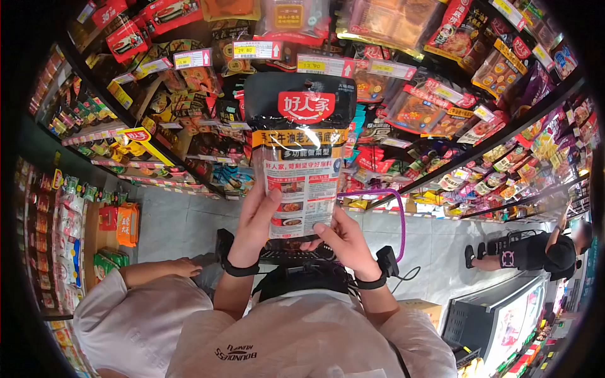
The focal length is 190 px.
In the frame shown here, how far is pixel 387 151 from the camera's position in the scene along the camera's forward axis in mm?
934

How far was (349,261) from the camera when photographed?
297mm

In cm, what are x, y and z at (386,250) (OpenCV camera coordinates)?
(15.5, 11.6, 35.8)

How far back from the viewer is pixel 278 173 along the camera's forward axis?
0.235 metres

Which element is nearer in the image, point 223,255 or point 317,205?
point 317,205

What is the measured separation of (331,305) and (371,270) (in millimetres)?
131

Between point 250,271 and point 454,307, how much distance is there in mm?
2107

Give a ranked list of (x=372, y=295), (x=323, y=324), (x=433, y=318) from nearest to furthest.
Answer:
(x=323, y=324), (x=372, y=295), (x=433, y=318)

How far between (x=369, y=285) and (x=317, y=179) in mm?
229

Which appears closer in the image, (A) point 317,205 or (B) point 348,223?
(A) point 317,205

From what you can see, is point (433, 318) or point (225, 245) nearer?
point (225, 245)

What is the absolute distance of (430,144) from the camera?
73.3 cm

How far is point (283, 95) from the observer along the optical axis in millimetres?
195

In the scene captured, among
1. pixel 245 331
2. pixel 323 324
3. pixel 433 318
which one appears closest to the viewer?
pixel 245 331

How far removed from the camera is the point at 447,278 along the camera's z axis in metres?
1.478

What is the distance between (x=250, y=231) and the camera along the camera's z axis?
253 millimetres

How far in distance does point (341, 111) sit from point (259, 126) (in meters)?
0.102

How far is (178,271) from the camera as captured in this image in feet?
1.880

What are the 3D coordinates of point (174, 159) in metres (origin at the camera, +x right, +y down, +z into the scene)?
(-0.651, -0.161, 0.758)

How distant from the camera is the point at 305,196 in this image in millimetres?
262

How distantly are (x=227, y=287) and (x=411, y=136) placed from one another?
3.376 ft

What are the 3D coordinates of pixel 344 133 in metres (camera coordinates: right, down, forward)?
(0.045, -0.077, 0.243)

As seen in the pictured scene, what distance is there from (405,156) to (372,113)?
1.215ft
